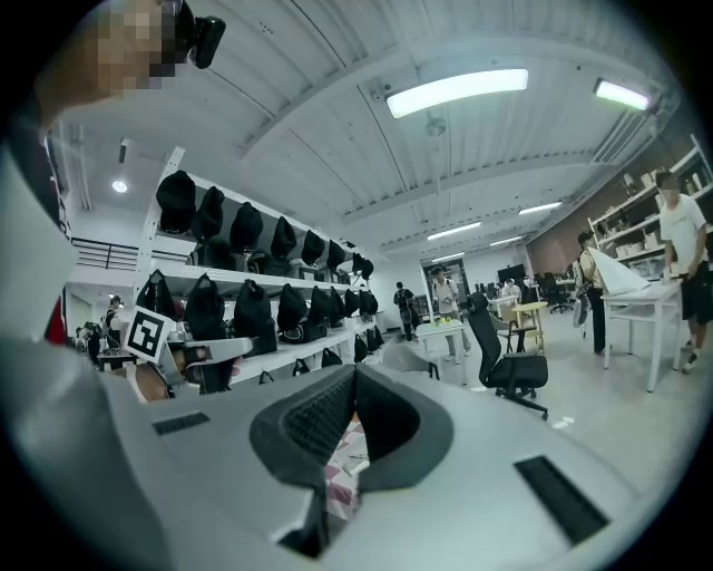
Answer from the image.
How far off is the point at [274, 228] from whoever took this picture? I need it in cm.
101.9 cm.
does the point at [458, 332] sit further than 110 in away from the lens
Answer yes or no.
No.
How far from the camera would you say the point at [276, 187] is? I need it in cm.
191.9 cm.
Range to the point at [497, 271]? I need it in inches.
162.5 in.
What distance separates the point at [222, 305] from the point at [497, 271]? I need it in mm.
5917 mm.
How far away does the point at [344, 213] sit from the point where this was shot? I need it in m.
2.884 m.
